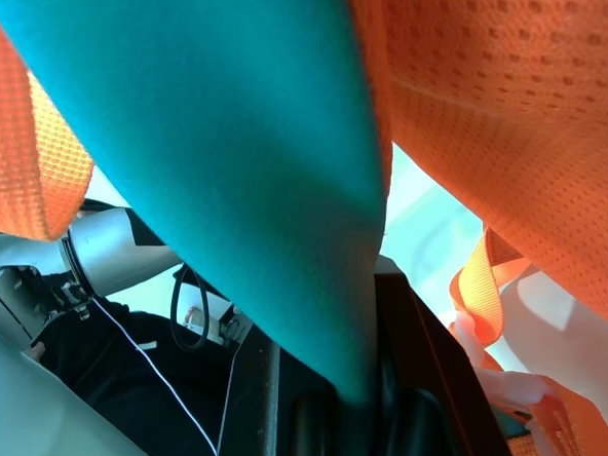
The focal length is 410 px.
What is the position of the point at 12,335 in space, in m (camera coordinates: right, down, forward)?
(-0.190, 0.070, 0.260)

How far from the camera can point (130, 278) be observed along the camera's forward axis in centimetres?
31.5

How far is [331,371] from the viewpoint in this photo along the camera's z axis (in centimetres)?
6.1

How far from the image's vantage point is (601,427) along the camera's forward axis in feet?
0.395

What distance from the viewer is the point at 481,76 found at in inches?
3.23

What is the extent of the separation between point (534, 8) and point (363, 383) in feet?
0.224

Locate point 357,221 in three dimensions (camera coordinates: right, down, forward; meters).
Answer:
(0.008, -0.001, 0.060)

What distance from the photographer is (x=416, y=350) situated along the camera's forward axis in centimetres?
6.2

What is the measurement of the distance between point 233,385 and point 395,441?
0.085ft

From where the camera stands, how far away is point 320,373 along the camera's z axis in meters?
0.062

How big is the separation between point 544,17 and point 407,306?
0.178 ft

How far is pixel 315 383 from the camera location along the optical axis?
0.060m

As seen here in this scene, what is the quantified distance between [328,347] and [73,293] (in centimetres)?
29.4

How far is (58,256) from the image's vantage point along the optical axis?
0.291m

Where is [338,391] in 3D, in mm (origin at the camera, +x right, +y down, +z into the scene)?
(5, 26, 63)

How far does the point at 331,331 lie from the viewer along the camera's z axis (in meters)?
0.058

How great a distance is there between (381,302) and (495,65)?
2.00 inches

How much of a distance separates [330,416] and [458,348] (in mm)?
23
